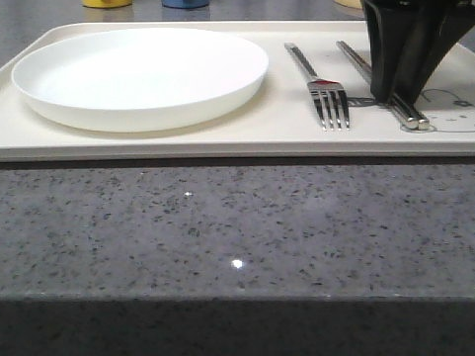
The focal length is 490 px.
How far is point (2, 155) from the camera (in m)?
0.260
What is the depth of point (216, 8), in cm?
77.9
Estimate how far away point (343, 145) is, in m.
0.260
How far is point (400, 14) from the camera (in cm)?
28.8
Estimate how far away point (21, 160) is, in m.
0.266
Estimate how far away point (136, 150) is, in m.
0.260
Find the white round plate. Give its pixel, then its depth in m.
(56, 81), 0.376 m
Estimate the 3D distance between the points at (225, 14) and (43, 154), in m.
0.565
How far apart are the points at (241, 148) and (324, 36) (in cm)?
27.3
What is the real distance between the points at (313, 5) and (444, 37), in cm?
52.3
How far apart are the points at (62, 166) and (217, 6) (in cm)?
55.3
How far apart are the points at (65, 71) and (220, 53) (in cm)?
13.0
